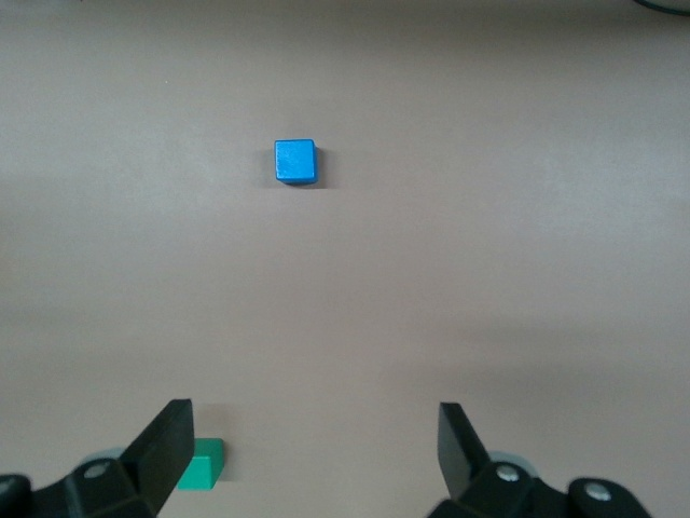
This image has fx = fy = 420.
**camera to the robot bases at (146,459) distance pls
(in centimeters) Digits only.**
11.4

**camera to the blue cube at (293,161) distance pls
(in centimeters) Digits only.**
51.7

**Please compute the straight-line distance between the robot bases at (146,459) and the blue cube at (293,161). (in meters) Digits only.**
0.440

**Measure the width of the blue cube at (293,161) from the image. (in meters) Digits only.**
0.052

